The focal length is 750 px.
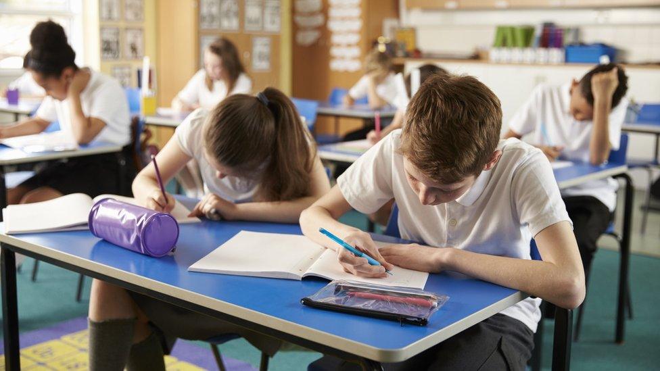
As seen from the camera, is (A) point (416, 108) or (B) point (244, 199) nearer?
(A) point (416, 108)

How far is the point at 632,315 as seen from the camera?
325 centimetres

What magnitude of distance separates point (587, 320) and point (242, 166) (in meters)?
1.95

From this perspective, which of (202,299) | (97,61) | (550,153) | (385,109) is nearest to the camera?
(202,299)

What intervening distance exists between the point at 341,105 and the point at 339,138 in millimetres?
307

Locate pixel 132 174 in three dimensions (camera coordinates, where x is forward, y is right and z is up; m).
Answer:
(3.36, -0.89, 0.05)

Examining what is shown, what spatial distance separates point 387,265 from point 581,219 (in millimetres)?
1546

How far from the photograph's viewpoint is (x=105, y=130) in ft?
10.8

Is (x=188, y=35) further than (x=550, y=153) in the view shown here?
Yes

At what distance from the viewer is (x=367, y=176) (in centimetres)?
171

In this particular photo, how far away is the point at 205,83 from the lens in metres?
5.20

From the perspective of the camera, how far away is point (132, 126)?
3.37m

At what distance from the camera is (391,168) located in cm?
169

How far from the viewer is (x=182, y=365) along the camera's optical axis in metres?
2.59

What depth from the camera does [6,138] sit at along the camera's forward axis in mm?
3316

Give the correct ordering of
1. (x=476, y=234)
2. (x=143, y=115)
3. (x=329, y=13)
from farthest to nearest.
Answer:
1. (x=329, y=13)
2. (x=143, y=115)
3. (x=476, y=234)

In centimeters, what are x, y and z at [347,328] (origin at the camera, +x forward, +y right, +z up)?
(114, 3, -22)

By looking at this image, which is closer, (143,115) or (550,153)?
(550,153)

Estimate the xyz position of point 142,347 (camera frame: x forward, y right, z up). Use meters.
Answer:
(1.82, -0.46, -0.39)

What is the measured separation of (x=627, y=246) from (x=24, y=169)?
9.81 ft

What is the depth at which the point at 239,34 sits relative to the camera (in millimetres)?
7270

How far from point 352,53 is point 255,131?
5.98 meters

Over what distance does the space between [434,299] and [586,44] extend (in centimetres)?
564
